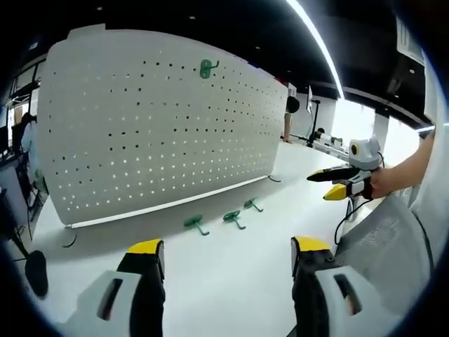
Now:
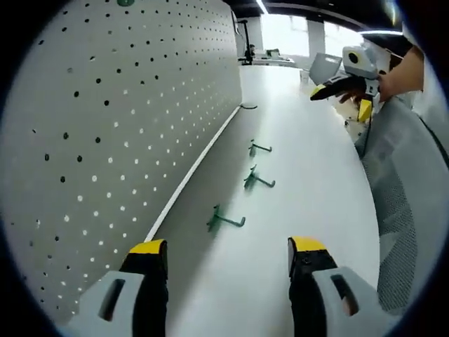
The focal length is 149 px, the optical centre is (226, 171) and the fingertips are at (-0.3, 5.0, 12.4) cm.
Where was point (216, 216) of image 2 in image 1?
[195, 222]
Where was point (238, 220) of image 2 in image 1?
[204, 231]
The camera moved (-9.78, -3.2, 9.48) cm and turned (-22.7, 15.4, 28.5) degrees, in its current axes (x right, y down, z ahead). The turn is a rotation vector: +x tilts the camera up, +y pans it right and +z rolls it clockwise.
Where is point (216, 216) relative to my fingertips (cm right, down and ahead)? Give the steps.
Match in image 1: (195, 222)
Lens distortion: small
With the camera's turn undone = (195, 222) rotated by (22.7, -15.4, -28.5) degrees = (170, 183)
Parallax in x = 170 - 216 = -46 px
Pixels from centre = 170 - 226 = -56 px
Depth = (focal length * move right - pixels from centre * move ahead) / parallax = (149 * (-9.78) - (-56) * 9.48) / (-46) = (-1457.22 - (-530.88)) / (-46) = -926.34 / (-46) = 20.1 cm
Right of the camera = (x - centre x) * depth / focal length = (216 - 226) * 20.1 / 149 = -1.3 cm
Down from the camera = (y - centre y) * depth / focal length = (216 - 171) * 20.1 / 149 = 6.1 cm
Offset = (right, down, depth) - fingertips = (-1.3, 6.1, 20.1) - (-0.3, 5.0, 12.4) = (-1.0, 1.1, 7.7) cm
Would the fingertips close on that exact spot? no
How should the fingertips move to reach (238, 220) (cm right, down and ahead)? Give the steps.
Match in image 1: (204, 231)
Lens distortion: small
With the camera's turn undone = (204, 231) rotated by (22.7, -15.4, -28.5) degrees = (183, 185)
Parallax in x = 183 - 238 = -55 px
Pixels from centre = 183 - 226 = -43 px
Depth = (focal length * move right - pixels from centre * move ahead) / parallax = (149 * (-9.78) - (-43) * 9.48) / (-55) = (-1457.22 - (-407.64)) / (-55) = -1049.58 / (-55) = 19.1 cm
Right of the camera ≈ 1.7 cm
Down from the camera ≈ 6.5 cm
Offset = (right, down, depth) - fingertips = (1.7, 6.5, 19.1) - (-0.3, 5.0, 12.4) = (2.0, 1.5, 6.7) cm
Would the fingertips close on that exact spot? no
